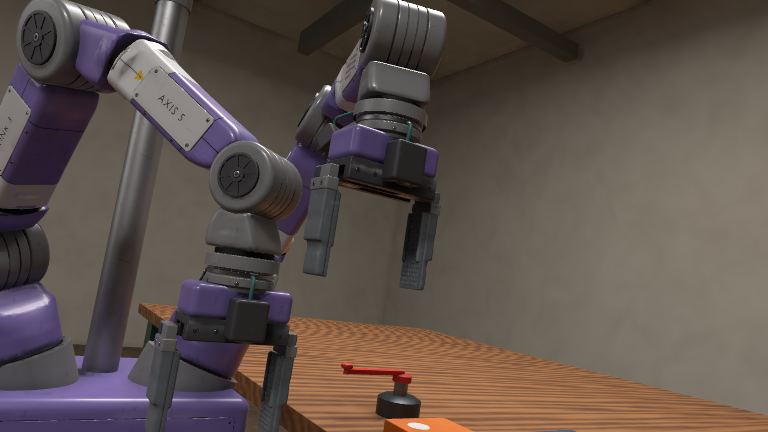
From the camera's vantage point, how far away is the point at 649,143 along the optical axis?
4871 millimetres

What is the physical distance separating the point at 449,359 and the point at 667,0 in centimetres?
442.5

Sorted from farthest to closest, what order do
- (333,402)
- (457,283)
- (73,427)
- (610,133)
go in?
(457,283), (610,133), (333,402), (73,427)

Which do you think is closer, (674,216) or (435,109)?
(674,216)

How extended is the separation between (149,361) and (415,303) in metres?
6.60

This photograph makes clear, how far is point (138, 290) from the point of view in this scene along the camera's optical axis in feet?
19.95

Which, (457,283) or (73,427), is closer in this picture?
(73,427)

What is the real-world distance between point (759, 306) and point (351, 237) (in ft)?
16.11

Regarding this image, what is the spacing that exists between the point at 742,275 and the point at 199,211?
5.52 m

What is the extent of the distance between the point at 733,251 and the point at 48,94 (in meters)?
4.69

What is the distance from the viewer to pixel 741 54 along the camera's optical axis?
4347mm

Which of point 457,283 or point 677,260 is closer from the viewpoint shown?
point 677,260

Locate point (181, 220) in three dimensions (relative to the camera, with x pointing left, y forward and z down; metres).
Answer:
(2.401, 6.352, 0.053)

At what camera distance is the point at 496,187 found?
252.13 inches

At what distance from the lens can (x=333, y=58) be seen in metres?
7.52

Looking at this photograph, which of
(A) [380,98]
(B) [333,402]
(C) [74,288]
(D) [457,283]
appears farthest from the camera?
(D) [457,283]

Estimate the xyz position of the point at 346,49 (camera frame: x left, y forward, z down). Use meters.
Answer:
(0.509, 7.269, -2.259)

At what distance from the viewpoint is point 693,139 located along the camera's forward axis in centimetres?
454.4

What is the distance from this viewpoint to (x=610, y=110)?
5281 millimetres

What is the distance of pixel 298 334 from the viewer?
7.944ft

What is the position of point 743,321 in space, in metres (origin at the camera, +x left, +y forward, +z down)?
(-2.671, 3.980, 0.784)

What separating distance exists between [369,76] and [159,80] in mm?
215

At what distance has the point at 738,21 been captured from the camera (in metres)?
4.42
